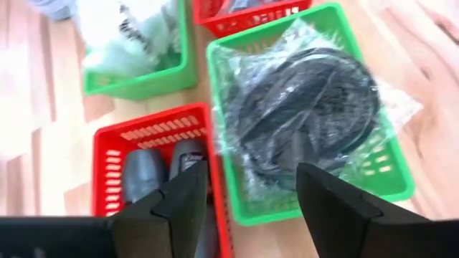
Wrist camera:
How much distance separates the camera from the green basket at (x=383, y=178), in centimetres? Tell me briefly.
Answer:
The depth is 15.0 cm.
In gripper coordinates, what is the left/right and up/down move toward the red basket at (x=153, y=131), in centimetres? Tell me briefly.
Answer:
Shift 8.2 cm to the left and 2.2 cm down.
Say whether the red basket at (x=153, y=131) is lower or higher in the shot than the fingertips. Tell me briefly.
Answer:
The red basket at (x=153, y=131) is higher in the shot.
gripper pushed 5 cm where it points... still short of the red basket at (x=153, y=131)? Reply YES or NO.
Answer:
YES
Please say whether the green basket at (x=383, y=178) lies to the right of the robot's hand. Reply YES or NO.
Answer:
YES
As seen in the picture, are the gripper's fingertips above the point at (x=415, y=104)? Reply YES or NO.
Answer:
NO.
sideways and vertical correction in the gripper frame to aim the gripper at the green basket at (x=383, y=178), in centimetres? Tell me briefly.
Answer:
Shift 8.9 cm to the right and 2.6 cm down.
